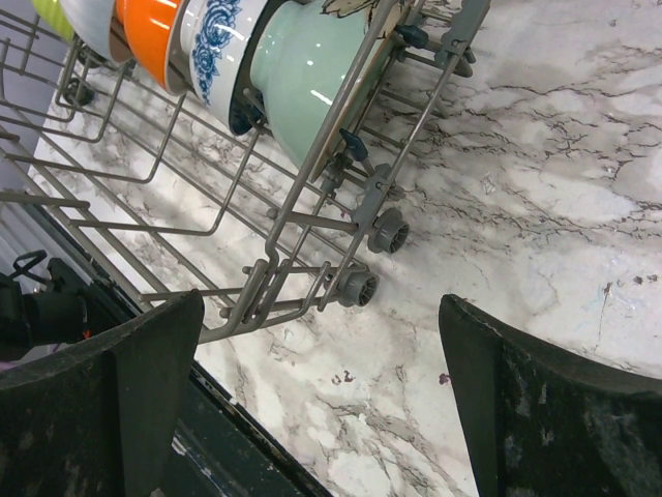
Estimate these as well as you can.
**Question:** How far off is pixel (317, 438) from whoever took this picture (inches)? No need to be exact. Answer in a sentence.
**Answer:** From the viewpoint of this photo, pixel (317, 438) is 14 in away.

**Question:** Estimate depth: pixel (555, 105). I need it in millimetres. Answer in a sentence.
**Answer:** In camera coordinates, pixel (555, 105) has a depth of 267 mm.

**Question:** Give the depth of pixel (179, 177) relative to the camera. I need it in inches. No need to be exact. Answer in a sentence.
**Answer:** The depth of pixel (179, 177) is 17 in.

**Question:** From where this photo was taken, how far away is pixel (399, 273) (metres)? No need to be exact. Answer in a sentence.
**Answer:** The camera is separated from pixel (399, 273) by 0.31 m.

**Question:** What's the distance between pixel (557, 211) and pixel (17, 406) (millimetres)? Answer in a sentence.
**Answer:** Between pixel (557, 211) and pixel (17, 406), the distance is 285 mm.

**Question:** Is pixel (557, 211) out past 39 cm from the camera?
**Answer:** No.

